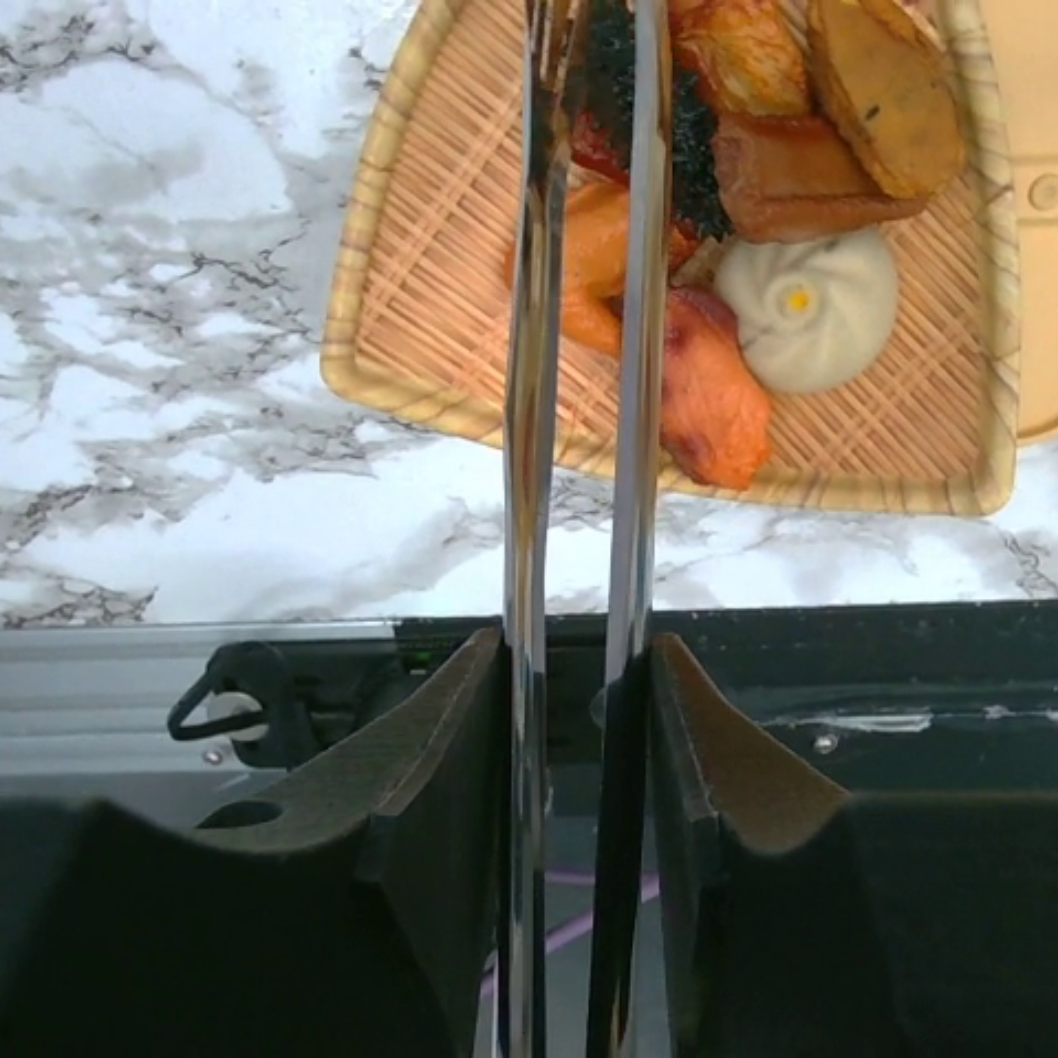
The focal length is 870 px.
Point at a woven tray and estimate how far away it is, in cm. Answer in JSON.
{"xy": [915, 439], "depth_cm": 28.8}
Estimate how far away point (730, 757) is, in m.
0.090
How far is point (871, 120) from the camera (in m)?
0.238
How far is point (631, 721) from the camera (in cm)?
13.6
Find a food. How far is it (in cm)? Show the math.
Position in the image: (814, 303)
Edges: (740, 321), (896, 305)
Size in pixels = sqrt((896 - 740)**2 + (321 - 305)**2) = 157 px
Actual size ~ 4.8 cm
Distance from the camera = focal length * actual size / size in pixels = 870 * 4.8 / 157 = 26.6 cm
